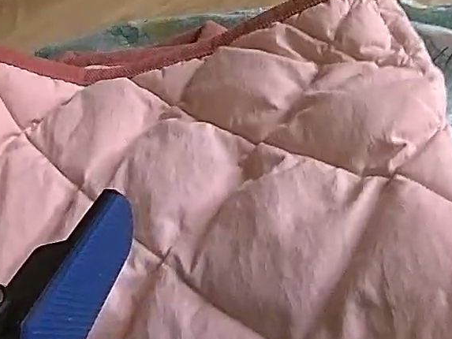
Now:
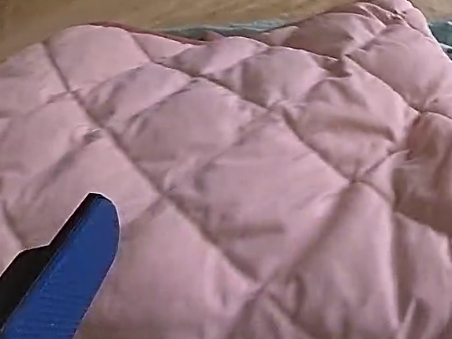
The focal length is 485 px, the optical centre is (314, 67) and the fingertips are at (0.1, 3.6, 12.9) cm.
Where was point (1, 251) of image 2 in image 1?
[6, 262]
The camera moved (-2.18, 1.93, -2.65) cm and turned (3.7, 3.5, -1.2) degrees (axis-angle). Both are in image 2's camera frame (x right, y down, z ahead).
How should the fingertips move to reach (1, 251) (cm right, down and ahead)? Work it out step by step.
Same point in image 1: (6, 262)
Lens distortion: too large to triangulate
Depth by eye ≈ 19.4 cm
Right of the camera ≈ -15.7 cm
Down from the camera ≈ 9.3 cm
Offset = (right, down, depth) − fingertips = (-15.7, 9.3, 19.4) − (0.1, 3.6, 12.9) = (-15.8, 5.7, 6.5) cm
If I closed now, would that point be between the fingertips? no
